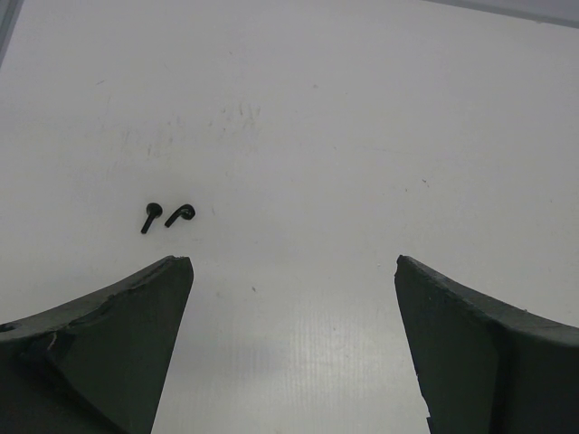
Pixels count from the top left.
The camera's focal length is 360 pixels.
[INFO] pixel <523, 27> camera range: 20.8 inches
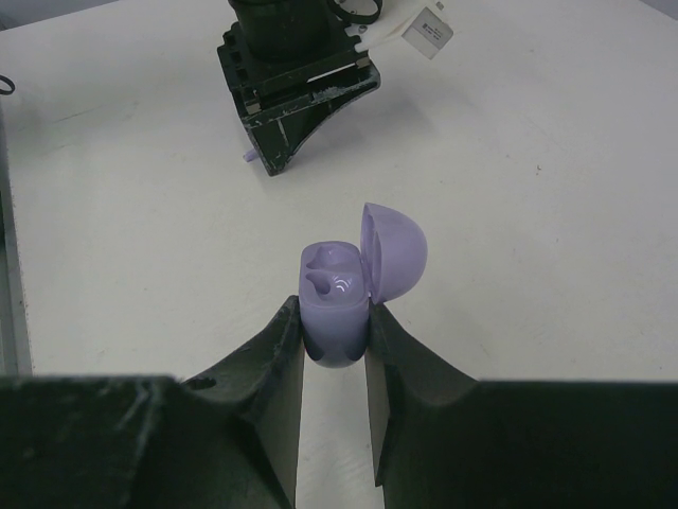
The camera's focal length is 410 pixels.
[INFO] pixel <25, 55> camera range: 18.2 inches
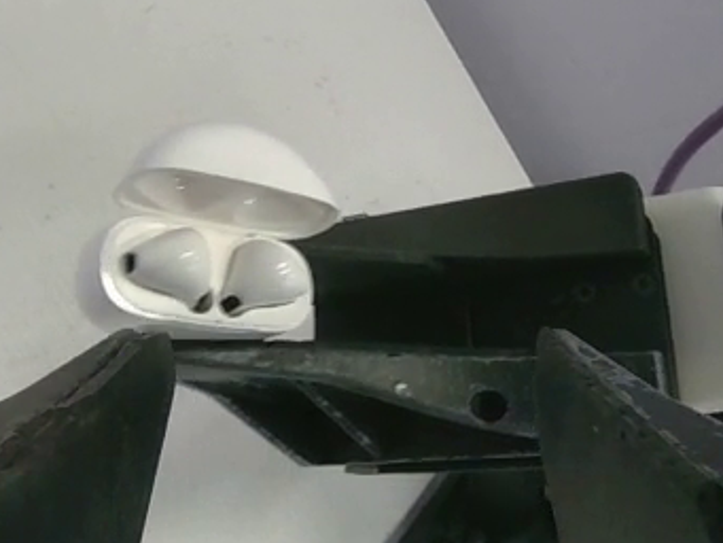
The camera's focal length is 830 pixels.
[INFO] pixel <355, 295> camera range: 8.9 inches
